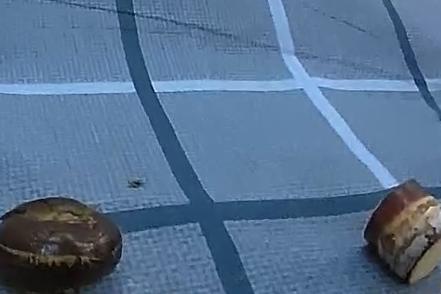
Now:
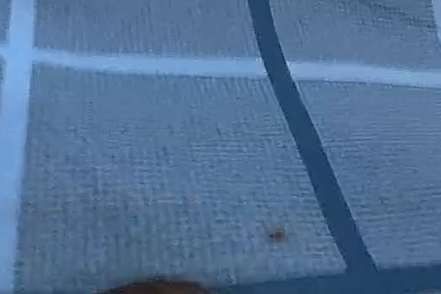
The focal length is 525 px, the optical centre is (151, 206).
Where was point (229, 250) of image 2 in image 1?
[102, 196]
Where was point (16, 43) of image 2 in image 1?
out of view
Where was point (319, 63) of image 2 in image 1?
[178, 80]
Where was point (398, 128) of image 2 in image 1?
[239, 119]
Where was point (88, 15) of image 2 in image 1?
[1, 55]
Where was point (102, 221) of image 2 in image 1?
[13, 184]
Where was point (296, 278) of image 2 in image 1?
[151, 211]
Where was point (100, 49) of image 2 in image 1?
[10, 79]
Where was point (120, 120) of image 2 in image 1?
[25, 123]
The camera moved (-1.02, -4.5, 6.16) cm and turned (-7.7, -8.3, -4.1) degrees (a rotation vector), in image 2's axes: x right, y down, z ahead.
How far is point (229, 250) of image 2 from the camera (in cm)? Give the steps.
Same point in image 1: (102, 196)
Lens distortion: small
With the camera's turn undone = (102, 196) rotated by (7.7, 8.3, 4.1) degrees = (182, 124)
Shift in y = 124 - 250 = -126 px
Pixels from centre = 124 - 206 = -82 px
Depth = (focal length · move down - pixels from centre · move ahead) / shift = (525 · (-4.5) - (-82) · 6.16) / (-126) = (-2362.5 - (-505.12)) / (-126) = -1857.38 / (-126) = 14.7 cm
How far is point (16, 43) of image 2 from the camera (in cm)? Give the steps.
Same point in image 1: out of view, so can't triangulate
Estimated depth ≈ 19.4 cm
